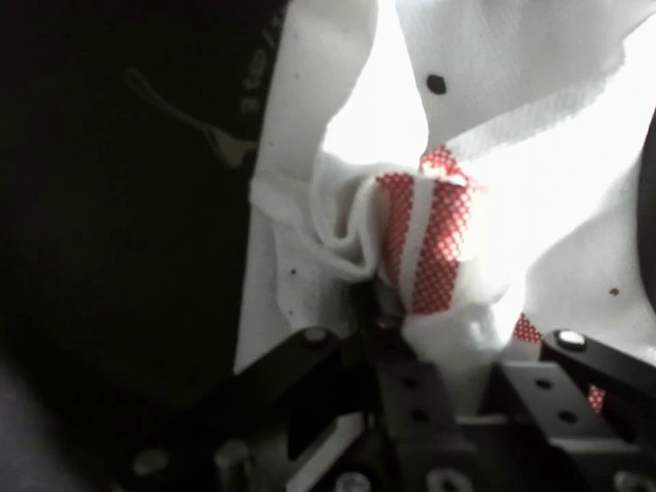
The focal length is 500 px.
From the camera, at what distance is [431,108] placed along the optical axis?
0.542 feet

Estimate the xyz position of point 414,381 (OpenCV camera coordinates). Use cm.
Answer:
(1.7, 2.7, 10.0)

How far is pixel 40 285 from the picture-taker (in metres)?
0.161

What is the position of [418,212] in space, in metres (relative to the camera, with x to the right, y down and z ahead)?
(0.022, -0.008, 0.124)

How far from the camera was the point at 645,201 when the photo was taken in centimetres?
18.6

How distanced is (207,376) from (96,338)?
0.133ft

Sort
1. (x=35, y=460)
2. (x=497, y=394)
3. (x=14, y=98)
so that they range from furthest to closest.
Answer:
(x=35, y=460) → (x=14, y=98) → (x=497, y=394)

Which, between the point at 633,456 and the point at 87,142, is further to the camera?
the point at 87,142

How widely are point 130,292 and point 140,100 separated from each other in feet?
0.207

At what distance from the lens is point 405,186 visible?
12.6 cm

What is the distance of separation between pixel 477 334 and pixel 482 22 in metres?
0.104

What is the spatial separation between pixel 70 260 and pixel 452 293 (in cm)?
12.0

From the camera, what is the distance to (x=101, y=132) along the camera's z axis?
0.493ft

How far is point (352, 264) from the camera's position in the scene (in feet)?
0.465

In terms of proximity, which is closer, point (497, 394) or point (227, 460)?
point (227, 460)

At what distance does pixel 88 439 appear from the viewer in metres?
0.180

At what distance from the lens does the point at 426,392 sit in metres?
0.096

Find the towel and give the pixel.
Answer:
(529,83)
